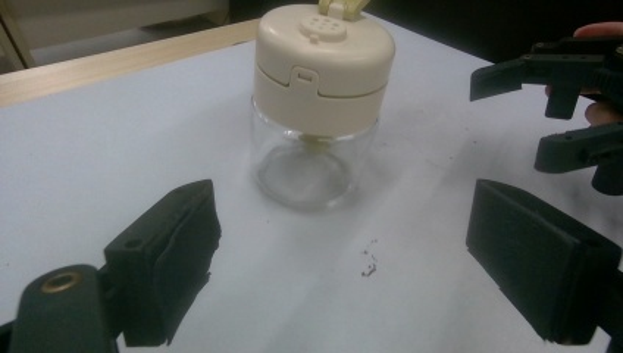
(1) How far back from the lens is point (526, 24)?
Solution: 53.9 centimetres.
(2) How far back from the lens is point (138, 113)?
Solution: 27.9 centimetres.
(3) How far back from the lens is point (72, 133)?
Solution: 25.1 centimetres.
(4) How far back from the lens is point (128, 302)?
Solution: 6.3 centimetres.
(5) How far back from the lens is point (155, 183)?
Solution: 22.6 centimetres.
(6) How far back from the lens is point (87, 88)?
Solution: 29.6 centimetres.
